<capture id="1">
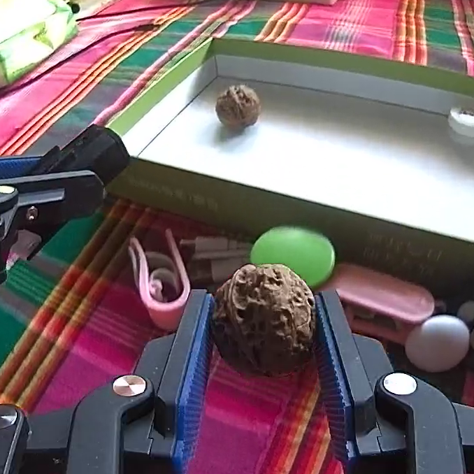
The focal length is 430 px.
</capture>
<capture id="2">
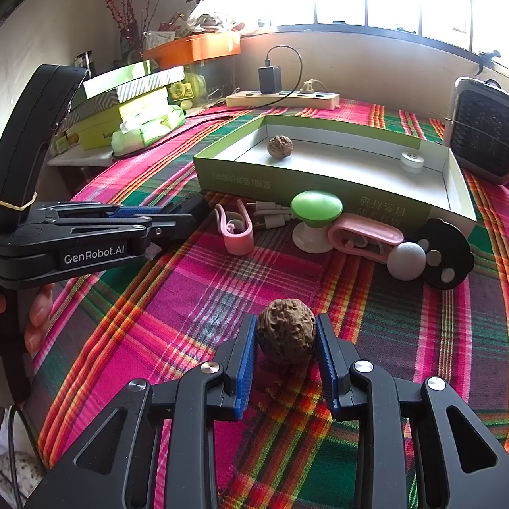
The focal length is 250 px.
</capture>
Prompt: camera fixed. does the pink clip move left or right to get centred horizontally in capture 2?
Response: left

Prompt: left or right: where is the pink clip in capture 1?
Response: left

